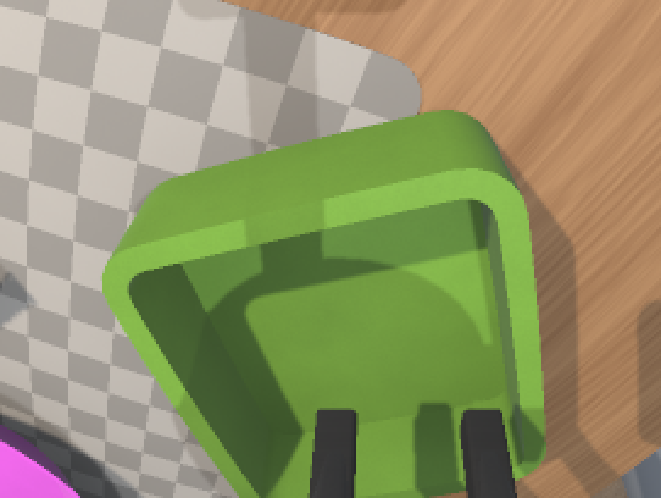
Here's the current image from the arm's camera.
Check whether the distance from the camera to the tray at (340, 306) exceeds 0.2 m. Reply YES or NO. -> NO.
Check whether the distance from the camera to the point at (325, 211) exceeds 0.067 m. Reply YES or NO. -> YES.
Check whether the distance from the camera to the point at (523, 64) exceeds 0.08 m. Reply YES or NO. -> YES.
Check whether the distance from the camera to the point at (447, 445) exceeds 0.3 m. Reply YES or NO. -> NO.
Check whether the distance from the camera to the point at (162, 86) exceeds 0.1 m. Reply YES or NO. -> YES.
